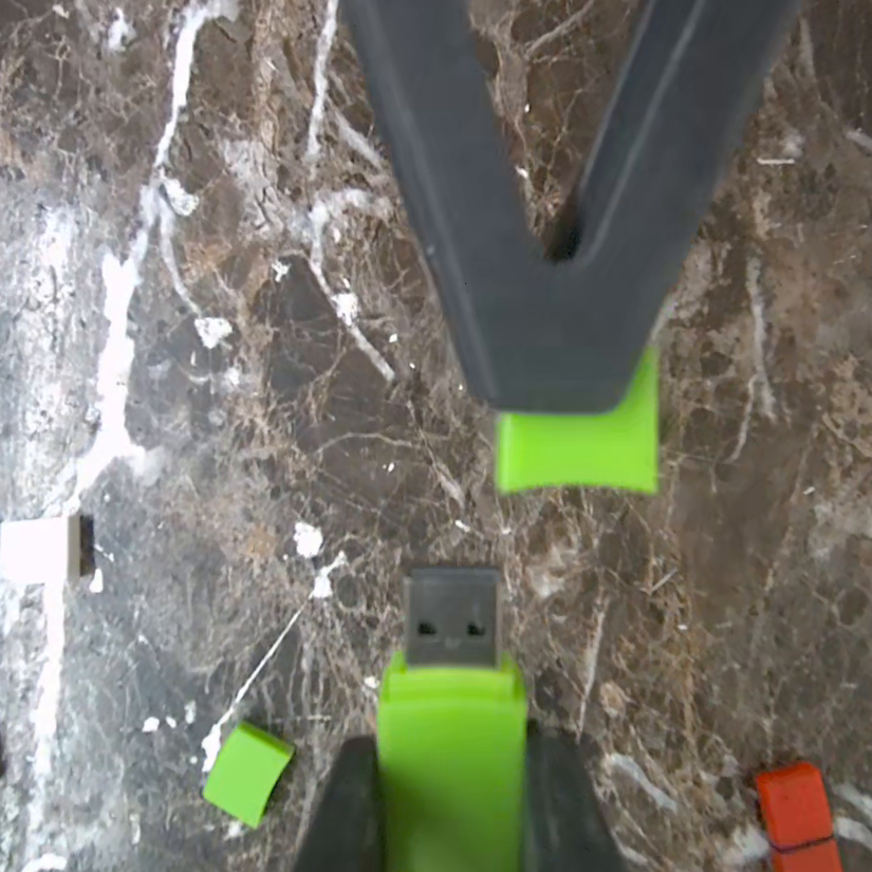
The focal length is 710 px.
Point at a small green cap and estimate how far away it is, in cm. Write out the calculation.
Pixel: (554, 447)
Edge pixels: (498, 420), (656, 420)
Size in the image = 656 - 498 = 158 px
True size ~ 1.8 cm
Distance = focal length * true size / size in the image = 710 * 1.8 / 158 = 8.1 cm
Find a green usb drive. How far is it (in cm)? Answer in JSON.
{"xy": [455, 707], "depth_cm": 8.8}
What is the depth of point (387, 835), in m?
0.09
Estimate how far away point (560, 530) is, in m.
0.21
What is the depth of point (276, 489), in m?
0.20
